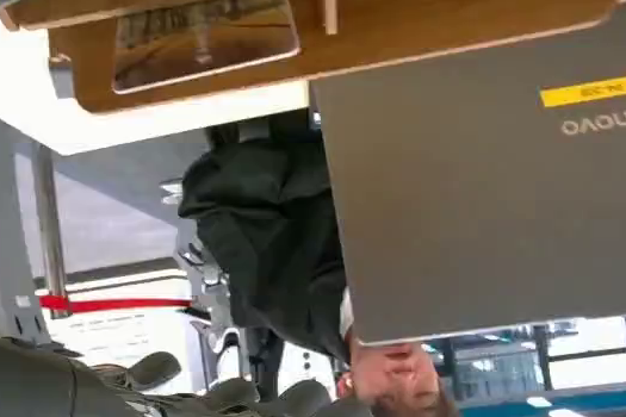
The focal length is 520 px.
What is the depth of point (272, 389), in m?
1.990
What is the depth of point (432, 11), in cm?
18.3
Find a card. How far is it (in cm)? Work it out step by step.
Pixel: (205, 37)
Endpoints: (113, 57), (292, 16)
Size in pixels = √((292 - 113)² + (57 - 16)²) = 184 px
Actual size ≈ 5.5 cm
Distance from the camera = focal length · actual size / size in pixels = 520 · 5.5 / 184 = 15.5 cm
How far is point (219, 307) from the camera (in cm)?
209.2
